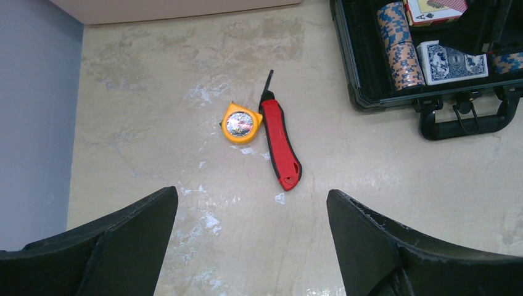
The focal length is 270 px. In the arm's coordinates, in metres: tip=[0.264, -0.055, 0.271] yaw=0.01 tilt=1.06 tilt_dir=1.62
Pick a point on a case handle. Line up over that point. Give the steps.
Case handle: pixel (483, 124)
Where the gripper would land: (270, 203)
Error right in the picture ≈ 0.315 m
Error up in the picture ≈ 0.116 m
Picture right, in the arm's axes = (cos(yaw), sin(yaw)) = (cos(0.01), sin(0.01)) = (1.000, 0.010)
Picture up, in the arm's axes = (-sin(yaw), cos(yaw)) = (-0.010, 1.000)
Move = error right × picture right + error up × picture up = 0.315 × (1.000, 0.010) + 0.116 × (-0.010, 1.000) = (0.314, 0.119) m
Goal = tip + move = (0.264, -0.055) + (0.314, 0.119) = (0.578, 0.064) m
Distance to move = √(0.314² + 0.119²) = 0.336 m
Lined up already (within 0.02 m)? 0.336 ≥ 0.02, so no
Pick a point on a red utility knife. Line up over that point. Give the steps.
Red utility knife: pixel (285, 163)
Where the gripper would land: (270, 203)
Error right in the picture ≈ 0.024 m
Error up in the picture ≈ 0.058 m
Picture right, in the arm's axes = (cos(yaw), sin(yaw)) = (cos(0.01), sin(0.01)) = (1.000, 0.010)
Picture up, in the arm's axes = (-sin(yaw), cos(yaw)) = (-0.010, 1.000)
Move = error right × picture right + error up × picture up = 0.024 × (1.000, 0.010) + 0.058 × (-0.010, 1.000) = (0.023, 0.058) m
Goal = tip + move = (0.264, -0.055) + (0.023, 0.058) = (0.287, 0.003) m
Distance to move = √(0.023² + 0.058²) = 0.062 m
Lined up already (within 0.02 m)? 0.062 ≥ 0.02, so no
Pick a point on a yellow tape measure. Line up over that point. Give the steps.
Yellow tape measure: pixel (242, 120)
Where the gripper would land: (270, 203)
Error right in the picture ≈ -0.042 m
Error up in the picture ≈ 0.124 m
Picture right, in the arm's axes = (cos(yaw), sin(yaw)) = (cos(0.01), sin(0.01)) = (1.000, 0.010)
Picture up, in the arm's axes = (-sin(yaw), cos(yaw)) = (-0.010, 1.000)
Move = error right × picture right + error up × picture up = -0.042 × (1.000, 0.010) + 0.124 × (-0.010, 1.000) = (-0.043, 0.124) m
Goal = tip + move = (0.264, -0.055) + (-0.043, 0.124) = (0.221, 0.069) m
Distance to move = √((-0.043)² + 0.124²) = 0.131 m
Lined up already (within 0.02 m)? 0.131 ≥ 0.02, so no
